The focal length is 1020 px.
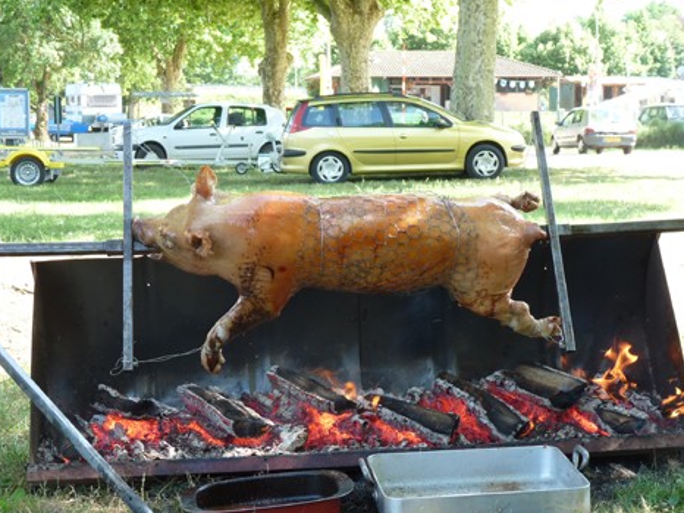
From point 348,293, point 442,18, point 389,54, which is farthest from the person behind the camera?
point 389,54

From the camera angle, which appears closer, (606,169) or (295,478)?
(295,478)

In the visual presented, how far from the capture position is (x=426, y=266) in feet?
12.9

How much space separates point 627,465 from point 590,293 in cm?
85

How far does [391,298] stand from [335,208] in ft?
3.20

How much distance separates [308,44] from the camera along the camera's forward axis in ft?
139

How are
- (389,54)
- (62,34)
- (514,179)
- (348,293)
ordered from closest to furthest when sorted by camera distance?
(348,293) < (514,179) < (62,34) < (389,54)

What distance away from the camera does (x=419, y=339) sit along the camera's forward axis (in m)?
4.83

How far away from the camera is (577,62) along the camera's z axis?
73.2 m

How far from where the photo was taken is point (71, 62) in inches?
1808

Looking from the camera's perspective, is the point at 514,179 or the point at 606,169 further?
the point at 606,169

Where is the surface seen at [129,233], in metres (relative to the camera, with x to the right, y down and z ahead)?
(-0.77, -0.08, 3.71)

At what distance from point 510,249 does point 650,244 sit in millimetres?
1058

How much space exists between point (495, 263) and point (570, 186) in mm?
13969

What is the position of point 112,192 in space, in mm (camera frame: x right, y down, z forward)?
(-3810, -1060, 16951)

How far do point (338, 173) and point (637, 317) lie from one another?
568 inches

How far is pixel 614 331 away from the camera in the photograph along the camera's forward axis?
4.80 meters

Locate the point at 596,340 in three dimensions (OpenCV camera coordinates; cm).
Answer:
(121, 40, 482)

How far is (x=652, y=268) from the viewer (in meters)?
4.70

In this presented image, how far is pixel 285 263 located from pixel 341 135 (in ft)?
50.1

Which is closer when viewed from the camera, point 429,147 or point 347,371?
point 347,371

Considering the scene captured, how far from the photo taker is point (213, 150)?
24.0m

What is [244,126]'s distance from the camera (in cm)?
2376
